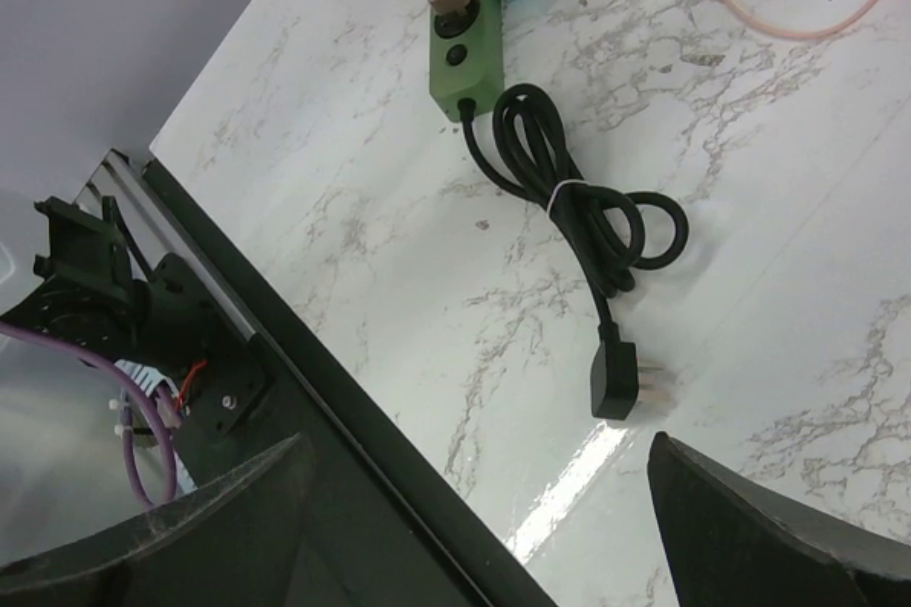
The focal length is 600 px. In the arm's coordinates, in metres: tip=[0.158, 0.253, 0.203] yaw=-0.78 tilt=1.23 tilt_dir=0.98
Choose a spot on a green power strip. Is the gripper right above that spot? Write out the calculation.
Green power strip: pixel (466, 42)
Going straight down, the gripper lands at: (646, 509)
Gap right in the picture ≈ -0.087 m
Gap up in the picture ≈ 0.320 m
Picture right, in the arm's axes = (cos(yaw), sin(yaw)) = (cos(-0.78), sin(-0.78)) = (0.711, -0.703)
Picture up, in the arm's axes = (-sin(yaw), cos(yaw)) = (0.703, 0.711)
Move = gap right · picture right + gap up · picture up = -0.087 · (0.711, -0.703) + 0.320 · (0.703, 0.711) = (0.163, 0.289) m
Goal = tip + move = (0.158, 0.253) + (0.163, 0.289) = (0.321, 0.542) m
Length of the move = √(0.163² + 0.289²) = 0.332 m
Lined up (within 0.02 m)? 0.332 ≥ 0.02, so no
